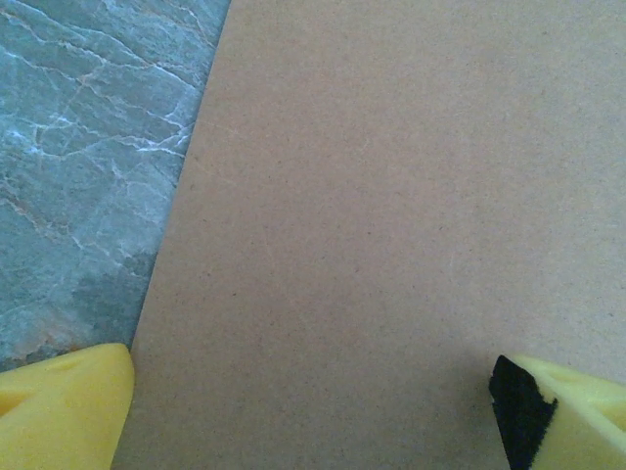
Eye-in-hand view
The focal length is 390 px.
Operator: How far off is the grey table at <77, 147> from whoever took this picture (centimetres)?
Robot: 9.9 centimetres
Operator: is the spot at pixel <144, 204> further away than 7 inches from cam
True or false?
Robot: false
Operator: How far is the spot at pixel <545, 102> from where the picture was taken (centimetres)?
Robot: 13.4 centimetres
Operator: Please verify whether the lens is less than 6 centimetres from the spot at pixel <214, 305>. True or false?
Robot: false
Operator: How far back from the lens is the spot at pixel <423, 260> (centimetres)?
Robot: 11.8 centimetres
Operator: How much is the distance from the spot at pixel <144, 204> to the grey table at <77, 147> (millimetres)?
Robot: 22 millimetres
